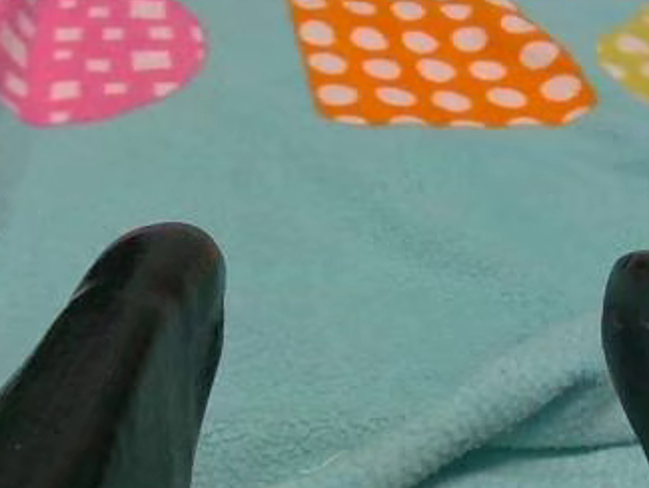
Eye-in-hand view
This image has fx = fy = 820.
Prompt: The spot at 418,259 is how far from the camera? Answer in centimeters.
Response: 29.4 cm

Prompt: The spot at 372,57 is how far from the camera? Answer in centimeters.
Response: 40.7 cm

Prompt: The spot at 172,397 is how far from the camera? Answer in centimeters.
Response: 8.1 cm

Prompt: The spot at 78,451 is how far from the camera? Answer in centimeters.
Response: 6.2 cm

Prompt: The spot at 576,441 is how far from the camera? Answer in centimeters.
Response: 22.7 cm

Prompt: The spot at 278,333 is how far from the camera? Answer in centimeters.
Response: 25.9 cm

